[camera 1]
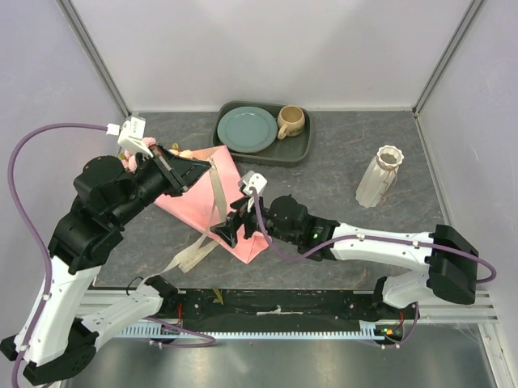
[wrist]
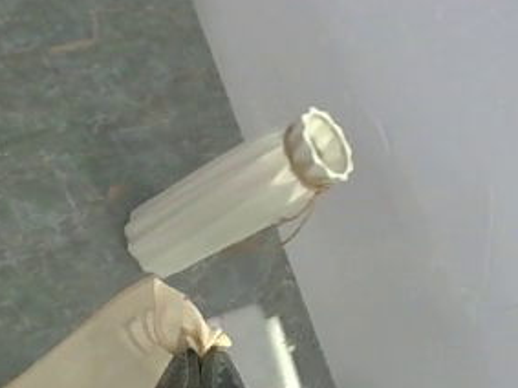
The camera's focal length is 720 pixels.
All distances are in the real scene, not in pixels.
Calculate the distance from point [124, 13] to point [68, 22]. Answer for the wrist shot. 10.4 centimetres
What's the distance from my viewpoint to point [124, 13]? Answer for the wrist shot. 91.0 centimetres
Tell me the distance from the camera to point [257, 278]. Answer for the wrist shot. 88.7 centimetres
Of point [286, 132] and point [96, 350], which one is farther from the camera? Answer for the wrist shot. point [286, 132]
